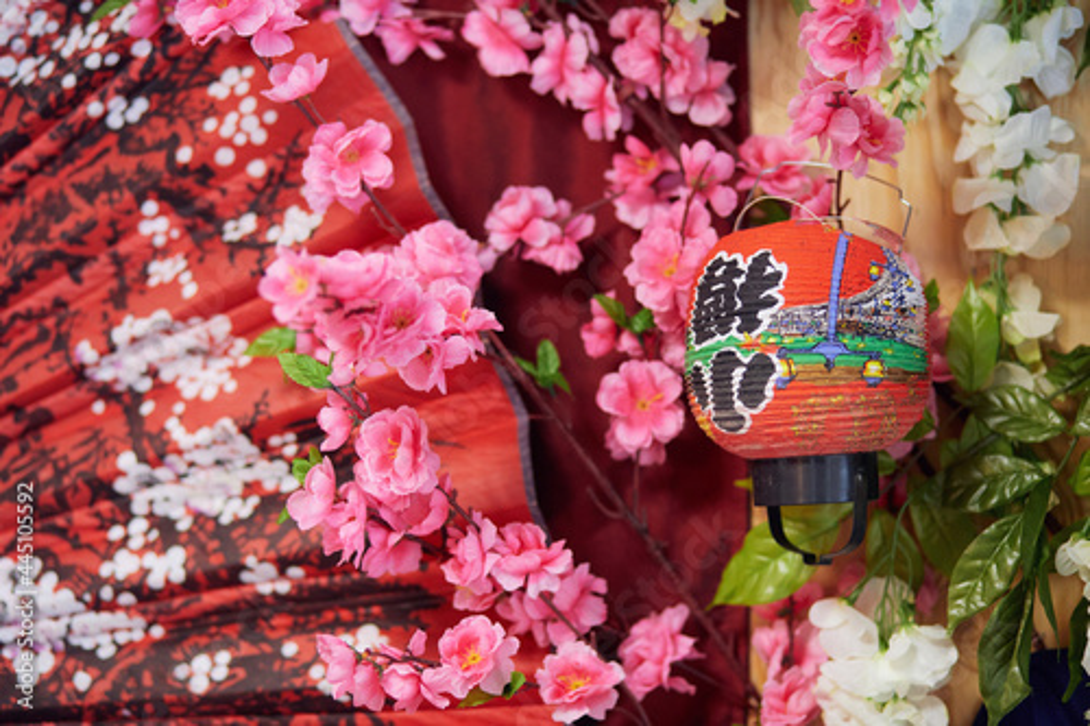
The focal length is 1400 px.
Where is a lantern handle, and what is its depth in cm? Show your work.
Pixel: (809, 212)
Edges: (751, 188), (910, 203)
Span in the image = √((910 − 751)² + (203 − 188)²) = 160 px
Physical span ≈ 9.0 cm
Depth = focal length × physical span / span in the image = 1400 × 9.0 / 160 = 78.8 cm
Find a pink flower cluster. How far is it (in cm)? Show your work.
Pixel: (384, 308)
Edges: (273, 308), (489, 312)
Span in the image = √((489 − 273)² + (312 − 308)²) = 216 px
Physical span ≈ 10.4 cm
Depth = focal length × physical span / span in the image = 1400 × 10.4 / 216 = 67.4 cm
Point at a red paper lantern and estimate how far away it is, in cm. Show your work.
Pixel: (807, 360)
Edges: (798, 221), (820, 561)
Span in the image = √((820 − 798)² + (561 − 221)²) = 341 px
Physical span ≈ 17.3 cm
Depth = focal length × physical span / span in the image = 1400 × 17.3 / 341 = 71.0 cm
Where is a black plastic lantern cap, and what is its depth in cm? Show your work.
Pixel: (816, 491)
Edges: (753, 491), (877, 491)
Span in the image = 877 − 753 = 124 px
Physical span ≈ 6.5 cm
Depth = focal length × physical span / span in the image = 1400 × 6.5 / 124 = 73.4 cm
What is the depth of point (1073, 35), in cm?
80.7
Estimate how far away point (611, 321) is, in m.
0.90
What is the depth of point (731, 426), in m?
0.72
